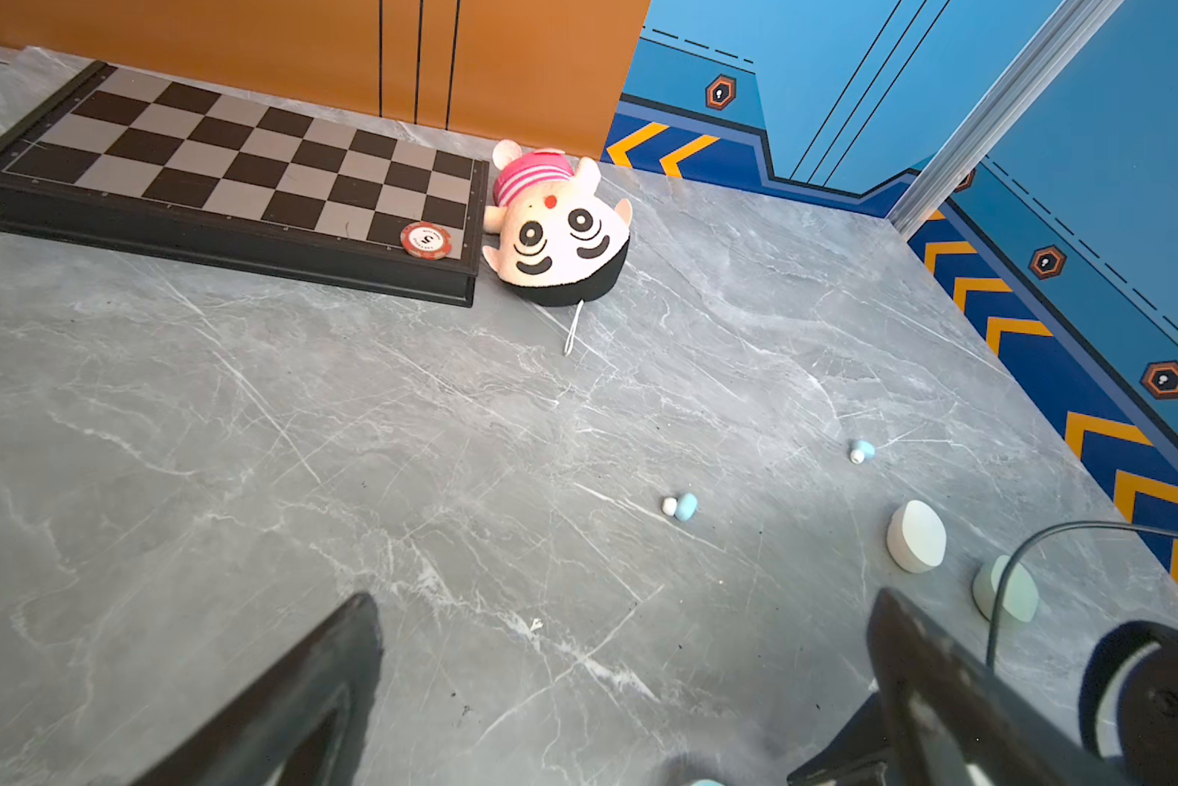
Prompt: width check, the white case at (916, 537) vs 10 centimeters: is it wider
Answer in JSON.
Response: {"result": false}

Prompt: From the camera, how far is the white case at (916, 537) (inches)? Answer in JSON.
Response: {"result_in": 16.6}

